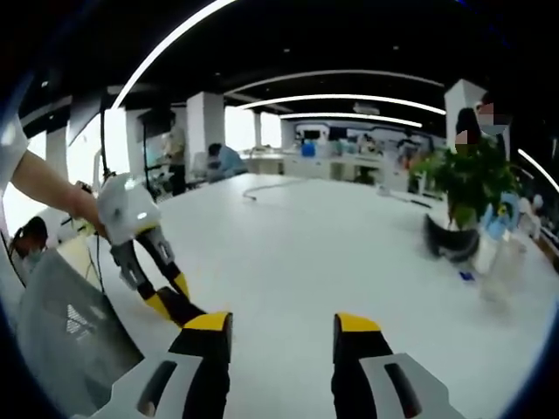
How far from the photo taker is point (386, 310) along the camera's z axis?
0.229 metres

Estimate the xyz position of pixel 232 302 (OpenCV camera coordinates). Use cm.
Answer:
(-7.3, 12.0, 26.2)

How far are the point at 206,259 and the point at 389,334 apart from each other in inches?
14.15

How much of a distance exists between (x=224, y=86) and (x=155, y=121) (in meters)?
2.273

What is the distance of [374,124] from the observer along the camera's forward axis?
4.011 meters

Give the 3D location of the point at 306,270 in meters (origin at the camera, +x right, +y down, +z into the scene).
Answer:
(0.048, 0.084, 0.333)

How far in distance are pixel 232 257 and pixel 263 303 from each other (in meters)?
0.144

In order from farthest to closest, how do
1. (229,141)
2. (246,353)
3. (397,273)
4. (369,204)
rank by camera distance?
(229,141), (369,204), (397,273), (246,353)

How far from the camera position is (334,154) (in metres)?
3.177

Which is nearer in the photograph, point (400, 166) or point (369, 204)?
point (369, 204)

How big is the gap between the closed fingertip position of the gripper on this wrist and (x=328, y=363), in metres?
0.123

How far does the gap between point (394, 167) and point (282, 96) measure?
127.60 inches

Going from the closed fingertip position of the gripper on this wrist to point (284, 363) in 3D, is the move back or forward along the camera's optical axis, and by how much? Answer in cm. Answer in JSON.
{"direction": "forward", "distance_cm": 4.3}

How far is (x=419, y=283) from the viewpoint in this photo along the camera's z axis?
0.266 m

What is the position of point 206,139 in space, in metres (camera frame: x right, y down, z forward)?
(-1.420, -1.657, 3.106)

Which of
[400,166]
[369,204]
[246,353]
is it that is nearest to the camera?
[246,353]

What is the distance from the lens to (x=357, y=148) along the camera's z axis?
12.464 feet

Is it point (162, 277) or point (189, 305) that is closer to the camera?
point (189, 305)

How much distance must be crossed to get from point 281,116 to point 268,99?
0.904m

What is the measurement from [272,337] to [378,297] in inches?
7.05

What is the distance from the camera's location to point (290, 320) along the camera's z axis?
0.231 meters

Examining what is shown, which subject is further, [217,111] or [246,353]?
[217,111]

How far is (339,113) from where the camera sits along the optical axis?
4300 mm

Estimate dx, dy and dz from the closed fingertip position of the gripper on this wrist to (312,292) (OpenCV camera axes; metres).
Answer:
(0.040, 0.054, 0.152)

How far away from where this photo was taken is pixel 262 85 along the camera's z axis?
10.228ft

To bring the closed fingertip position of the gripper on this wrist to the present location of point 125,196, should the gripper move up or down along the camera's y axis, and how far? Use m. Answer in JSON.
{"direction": "up", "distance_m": 0.086}

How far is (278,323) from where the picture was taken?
0.228 metres
